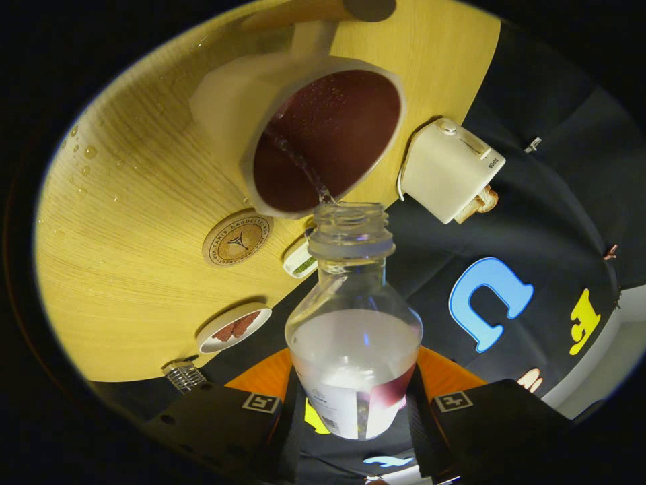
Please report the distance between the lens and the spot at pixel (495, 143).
0.642 metres

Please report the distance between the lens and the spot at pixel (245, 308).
0.364 metres

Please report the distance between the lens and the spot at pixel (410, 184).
0.451 metres

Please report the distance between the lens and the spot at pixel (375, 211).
0.083 metres

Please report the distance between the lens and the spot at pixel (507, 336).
0.497 metres

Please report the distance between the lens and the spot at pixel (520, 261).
0.550 metres

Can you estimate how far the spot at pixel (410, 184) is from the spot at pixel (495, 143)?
0.668 metres

